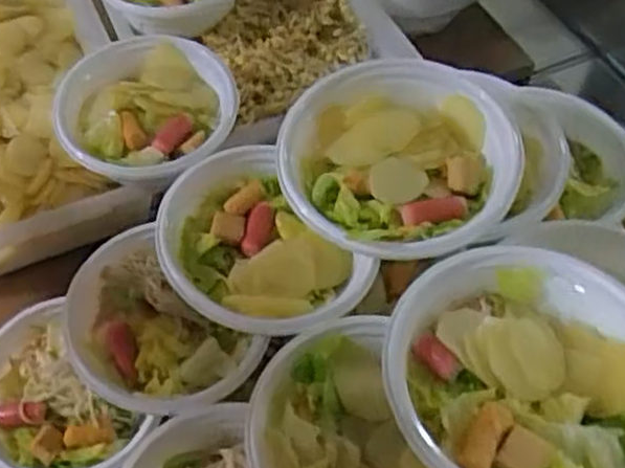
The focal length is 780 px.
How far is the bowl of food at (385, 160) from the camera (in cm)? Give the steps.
Edges: (276, 160), (524, 160)
Real size: about 18.2 cm
Apparent size = 524 - 276 = 248 px
Depth = focal length * real size / apparent size = 780 * 18.2 / 248 = 57.2 cm
